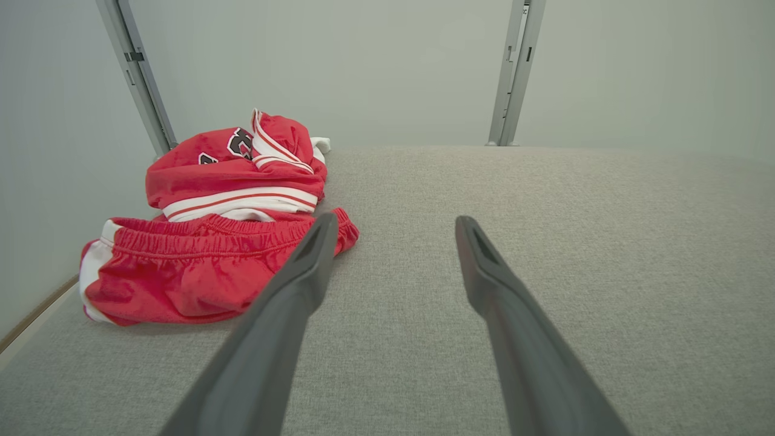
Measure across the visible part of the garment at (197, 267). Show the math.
Actual span ≈ 8.5 cm
Endpoints: (195, 219), (200, 323)
Span in the image = √((200 - 195)² + (323 - 219)²) = 104 px
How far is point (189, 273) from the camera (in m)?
0.21
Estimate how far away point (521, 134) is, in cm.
88.3
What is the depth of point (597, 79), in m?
0.79
